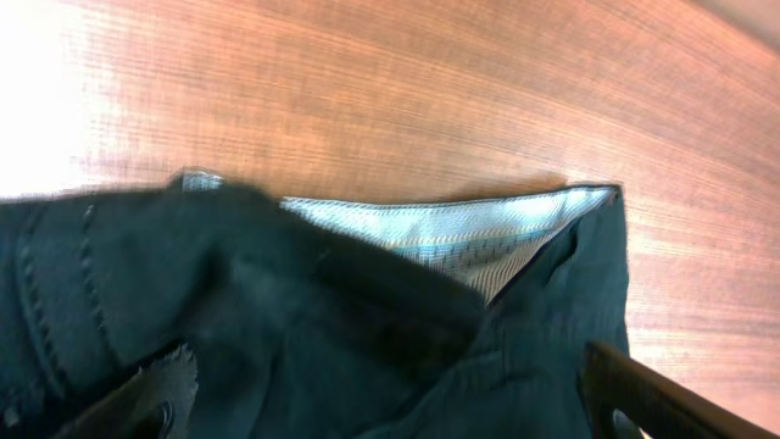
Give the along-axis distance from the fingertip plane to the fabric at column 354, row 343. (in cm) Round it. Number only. 7
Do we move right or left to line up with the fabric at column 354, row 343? left
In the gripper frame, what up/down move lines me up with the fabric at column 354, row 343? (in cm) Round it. down: 6
